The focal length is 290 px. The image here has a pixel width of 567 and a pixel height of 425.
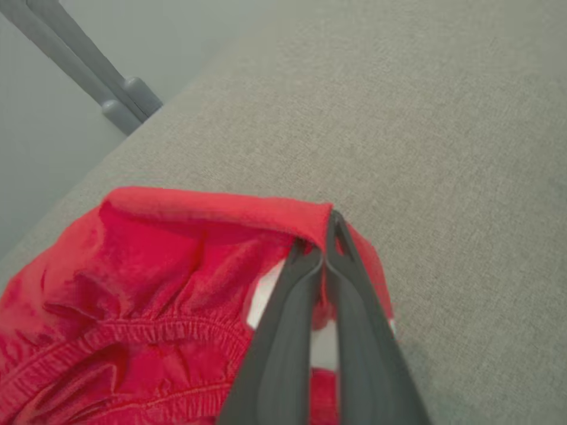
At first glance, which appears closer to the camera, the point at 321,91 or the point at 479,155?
the point at 479,155

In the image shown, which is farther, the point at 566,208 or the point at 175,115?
the point at 175,115

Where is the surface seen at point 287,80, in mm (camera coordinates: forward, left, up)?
(282, -4, 131)

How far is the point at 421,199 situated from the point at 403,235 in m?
0.033

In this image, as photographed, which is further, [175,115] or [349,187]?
[175,115]

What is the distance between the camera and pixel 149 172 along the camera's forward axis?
25.4 cm

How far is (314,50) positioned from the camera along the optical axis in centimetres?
29.0

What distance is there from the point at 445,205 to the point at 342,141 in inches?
3.88

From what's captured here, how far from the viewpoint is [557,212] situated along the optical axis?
0.185 m

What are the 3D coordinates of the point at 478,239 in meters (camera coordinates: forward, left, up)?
(0.189, -0.137, -0.019)

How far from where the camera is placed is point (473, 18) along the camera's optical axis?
266 mm

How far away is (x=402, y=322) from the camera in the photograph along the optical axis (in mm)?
177

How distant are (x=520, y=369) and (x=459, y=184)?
12.7 centimetres

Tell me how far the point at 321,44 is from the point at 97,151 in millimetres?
253

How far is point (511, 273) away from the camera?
177mm

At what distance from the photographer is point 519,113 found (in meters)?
0.218

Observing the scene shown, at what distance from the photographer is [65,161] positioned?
12.03 inches

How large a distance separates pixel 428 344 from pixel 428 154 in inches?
5.54

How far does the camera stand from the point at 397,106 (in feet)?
0.799

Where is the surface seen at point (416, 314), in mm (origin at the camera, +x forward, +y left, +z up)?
(178, -85, -65)

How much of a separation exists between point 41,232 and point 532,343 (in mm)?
362
